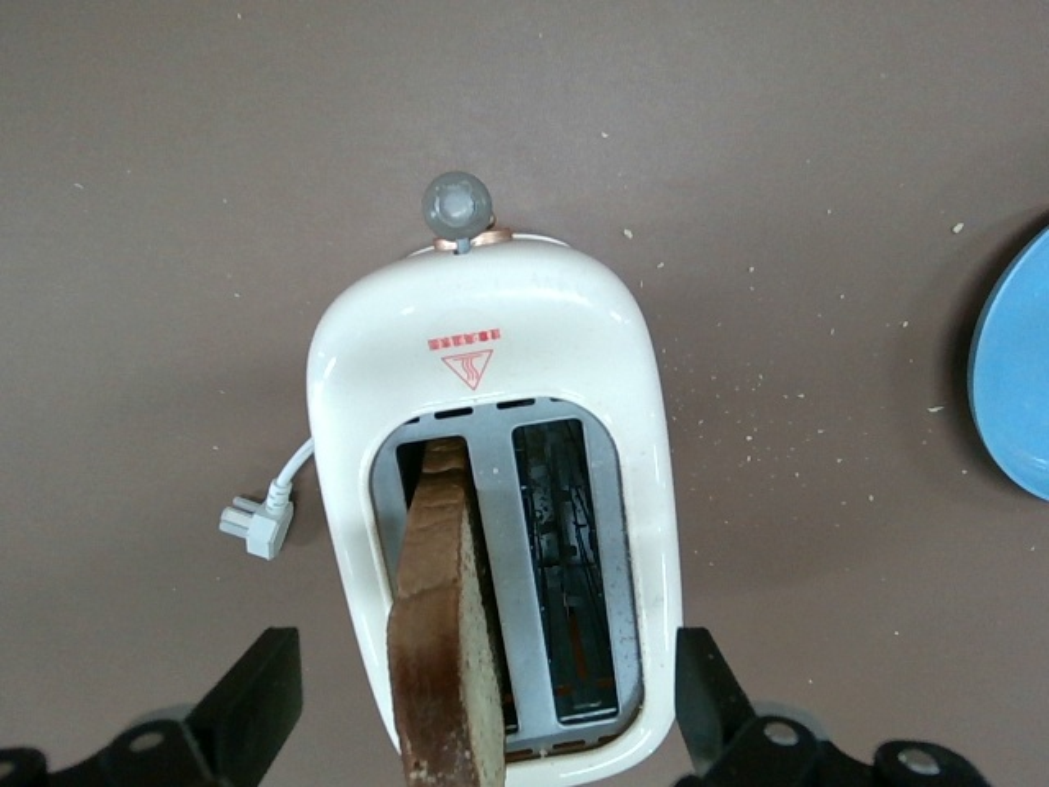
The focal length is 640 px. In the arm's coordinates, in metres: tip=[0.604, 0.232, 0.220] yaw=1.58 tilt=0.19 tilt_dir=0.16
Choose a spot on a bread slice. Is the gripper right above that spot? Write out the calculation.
Bread slice: at (438, 630)
Where the gripper would land: (495, 517)
Offset right in the image ≈ -0.014 m
Offset up in the image ≈ -0.004 m
Image right, in the arm's axes = (cos(yaw), sin(yaw)) = (cos(1.58), sin(1.58)) = (-0.009, 1.000)
Image up, in the arm's axes = (-sin(yaw), cos(yaw)) = (-1.000, -0.009)
Move = offset right · image right + offset up · image up = -0.014 · (-0.009, 1.000) + (-0.004) · (-1.000, -0.009) = (0.004, -0.014) m
New position = tip + move = (0.604, 0.232) + (0.004, -0.014) = (0.608, 0.218) m
Length of the move = √(0.004² + (-0.014)²) = 0.015 m
Lined up (within 0.02 m)? 0.015 < 0.02, so yes
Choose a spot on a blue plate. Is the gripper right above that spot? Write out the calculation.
Blue plate: at (1010, 345)
Where the gripper would land: (495, 517)
Offset right in the image ≈ 0.309 m
Offset up in the image ≈ 0.029 m
Image right, in the arm's axes = (cos(yaw), sin(yaw)) = (cos(1.58), sin(1.58)) = (-0.009, 1.000)
Image up, in the arm's axes = (-sin(yaw), cos(yaw)) = (-1.000, -0.009)
Move = offset right · image right + offset up · image up = 0.309 · (-0.009, 1.000) + 0.029 · (-1.000, -0.009) = (-0.032, 0.309) m
New position = tip + move = (0.604, 0.232) + (-0.032, 0.309) = (0.572, 0.541) m
Length of the move = √((-0.032)² + 0.309²) = 0.311 m
Lined up (within 0.02 m)? 0.311 ≥ 0.02, so no
